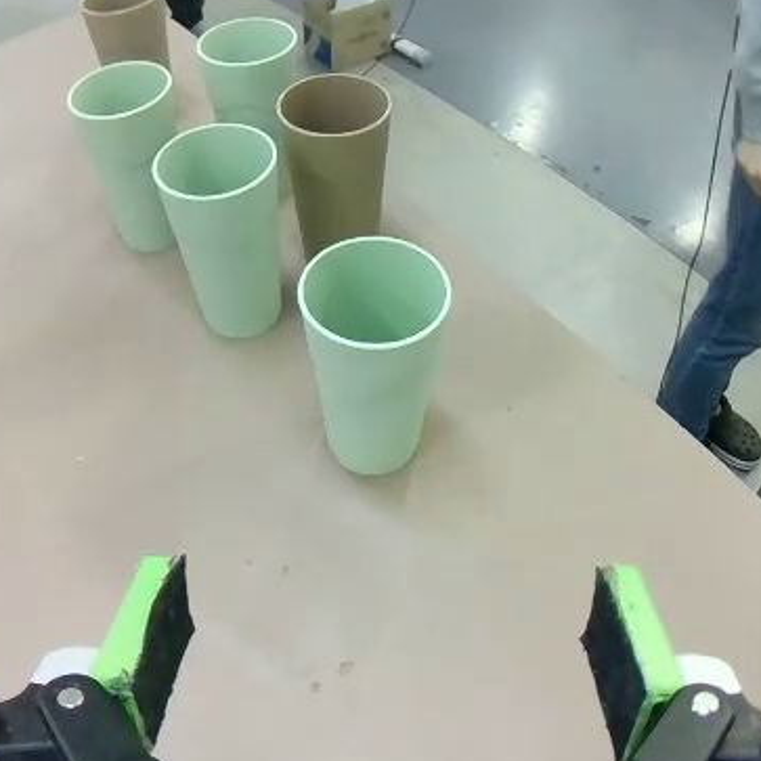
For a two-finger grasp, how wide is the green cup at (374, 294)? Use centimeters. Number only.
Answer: 7.6
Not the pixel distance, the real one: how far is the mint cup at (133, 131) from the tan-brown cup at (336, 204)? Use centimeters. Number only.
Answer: 17.5
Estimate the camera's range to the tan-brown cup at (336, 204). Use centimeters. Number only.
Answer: 58.6
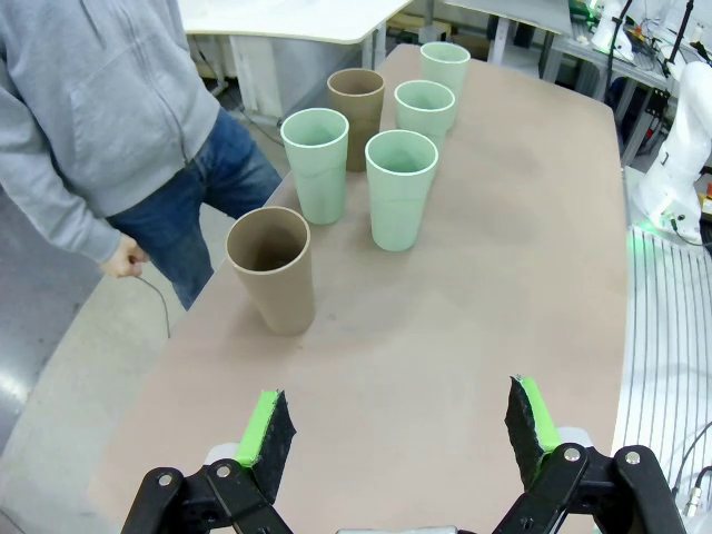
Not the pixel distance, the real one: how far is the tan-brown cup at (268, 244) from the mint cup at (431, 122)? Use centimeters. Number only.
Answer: 29.3
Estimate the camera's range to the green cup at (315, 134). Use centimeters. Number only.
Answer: 54.3
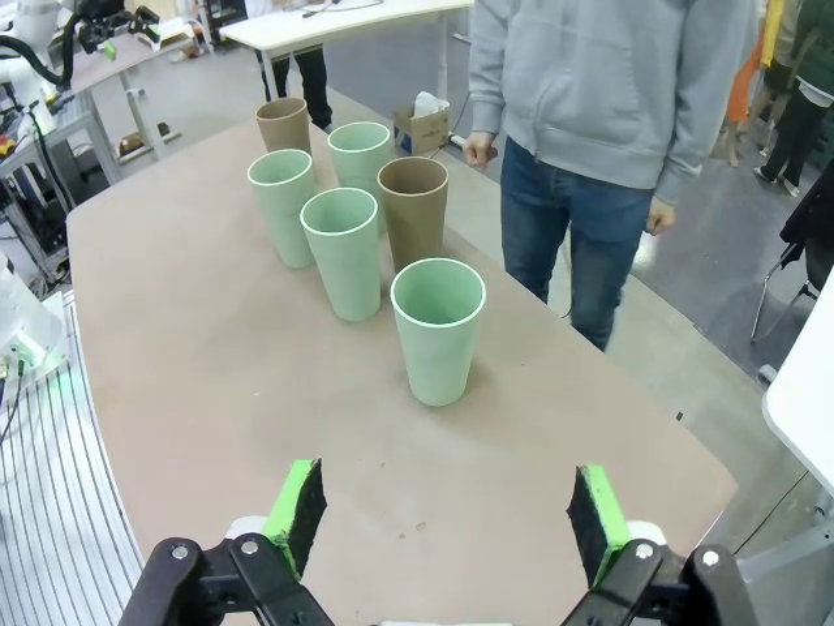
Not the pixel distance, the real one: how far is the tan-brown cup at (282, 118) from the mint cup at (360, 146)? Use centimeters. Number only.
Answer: 15.2
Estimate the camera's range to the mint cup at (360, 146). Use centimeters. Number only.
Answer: 65.8
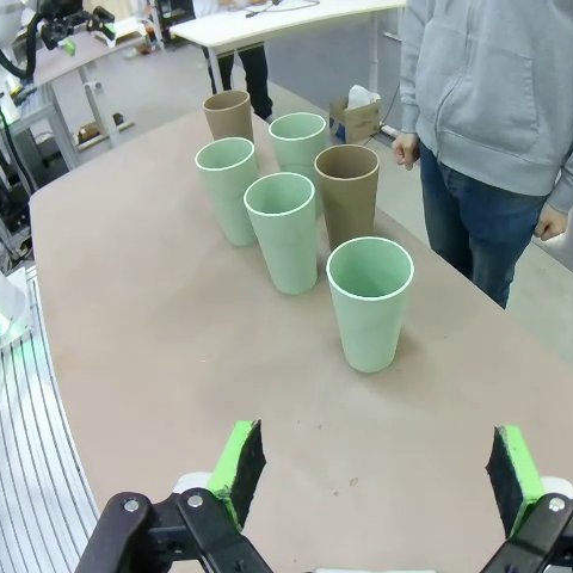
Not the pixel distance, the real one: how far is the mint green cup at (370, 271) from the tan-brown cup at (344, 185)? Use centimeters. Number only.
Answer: 12.8
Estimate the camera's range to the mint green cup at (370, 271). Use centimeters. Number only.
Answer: 48.6
